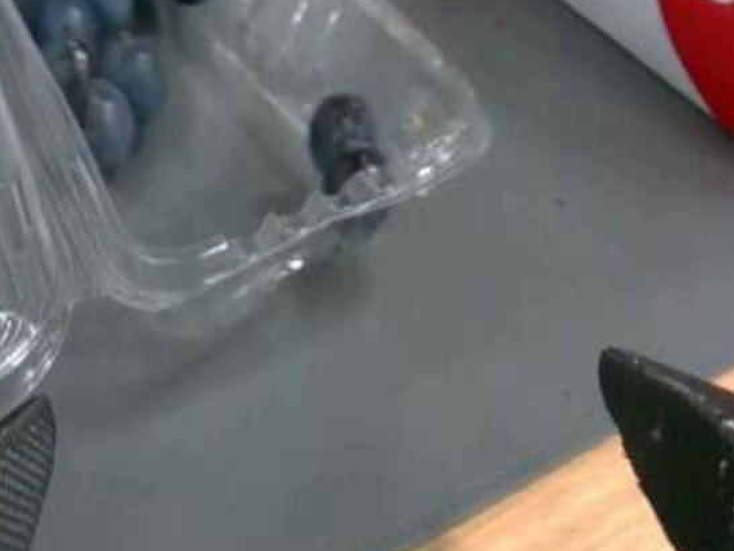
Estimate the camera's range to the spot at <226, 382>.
Roughly 141 millimeters.
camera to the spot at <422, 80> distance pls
Roughly 247 millimeters.
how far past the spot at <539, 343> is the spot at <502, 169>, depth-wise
Roughly 50 millimeters.
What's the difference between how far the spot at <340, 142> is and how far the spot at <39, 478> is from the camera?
Roughly 83 millimeters.
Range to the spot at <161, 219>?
Roughly 168 millimeters.
